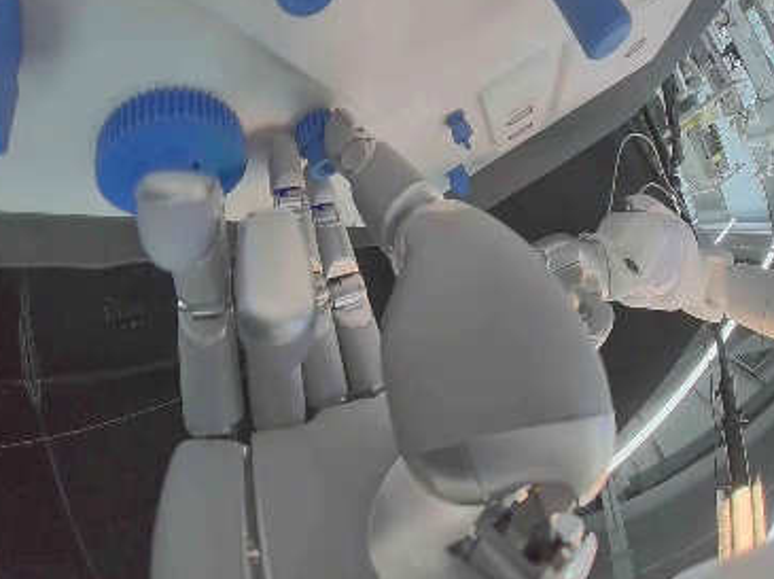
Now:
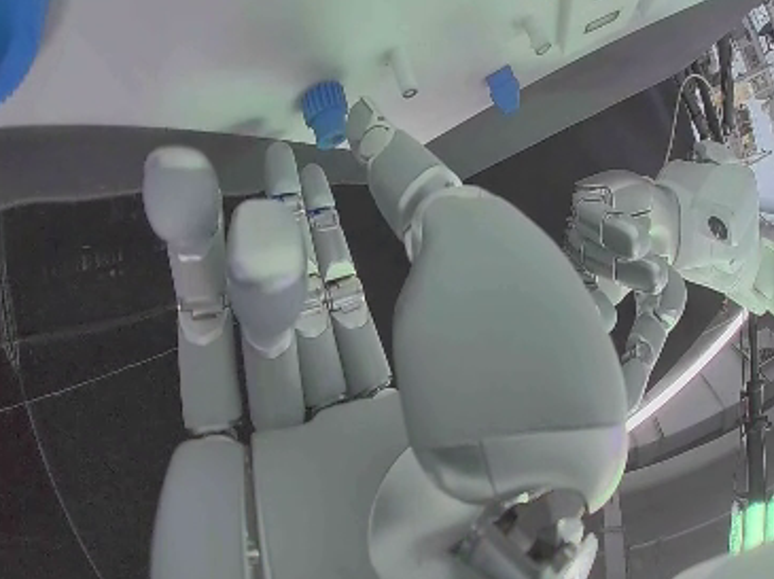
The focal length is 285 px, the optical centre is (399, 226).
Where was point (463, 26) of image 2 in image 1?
[425, 157]
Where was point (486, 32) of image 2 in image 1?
[440, 156]
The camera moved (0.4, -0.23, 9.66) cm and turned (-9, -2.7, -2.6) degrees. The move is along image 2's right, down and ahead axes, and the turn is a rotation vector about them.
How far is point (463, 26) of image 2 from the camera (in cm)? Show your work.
Same point in image 1: (425, 157)
Lens distortion: too large to triangulate
Estimated depth ~ 12.2 cm
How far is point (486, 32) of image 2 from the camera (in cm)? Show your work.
Same point in image 1: (440, 156)
Lens distortion: too large to triangulate
Estimated depth ~ 13.3 cm
